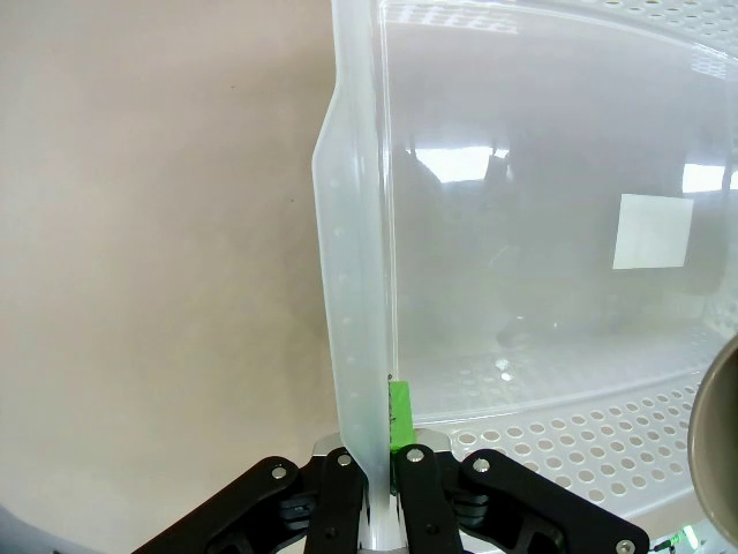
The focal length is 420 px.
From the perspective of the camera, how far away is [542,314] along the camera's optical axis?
0.186 metres

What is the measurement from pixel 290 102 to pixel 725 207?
9.64 inches

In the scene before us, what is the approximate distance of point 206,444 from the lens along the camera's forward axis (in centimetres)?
21.9

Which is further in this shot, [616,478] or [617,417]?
[617,417]

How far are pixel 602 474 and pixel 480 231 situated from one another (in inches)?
4.89

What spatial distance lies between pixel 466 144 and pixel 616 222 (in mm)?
82

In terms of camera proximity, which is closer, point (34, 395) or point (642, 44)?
point (642, 44)

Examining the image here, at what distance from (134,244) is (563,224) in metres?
0.196

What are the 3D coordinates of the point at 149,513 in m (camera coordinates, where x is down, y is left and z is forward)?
(0.174, 0.166, 0.252)

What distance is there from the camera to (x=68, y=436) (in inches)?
8.86

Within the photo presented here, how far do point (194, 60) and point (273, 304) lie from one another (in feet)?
0.368

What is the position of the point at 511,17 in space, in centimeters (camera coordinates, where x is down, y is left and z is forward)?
(-10.7, -5.8, 13.8)

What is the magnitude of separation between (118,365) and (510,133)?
0.747 ft

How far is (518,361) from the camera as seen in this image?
19.4 cm

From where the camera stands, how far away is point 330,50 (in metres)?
0.144

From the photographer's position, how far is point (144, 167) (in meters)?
0.161

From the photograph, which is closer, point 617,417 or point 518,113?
point 518,113

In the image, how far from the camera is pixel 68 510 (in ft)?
0.869

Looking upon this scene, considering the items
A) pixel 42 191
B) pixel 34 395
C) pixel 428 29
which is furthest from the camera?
pixel 34 395

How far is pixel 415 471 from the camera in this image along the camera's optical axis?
0.093m

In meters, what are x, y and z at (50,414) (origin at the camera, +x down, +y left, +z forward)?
(0.091, 0.220, 0.219)

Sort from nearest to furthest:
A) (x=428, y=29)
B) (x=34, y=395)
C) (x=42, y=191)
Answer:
(x=428, y=29) → (x=42, y=191) → (x=34, y=395)

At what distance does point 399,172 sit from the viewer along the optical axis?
6.38 inches
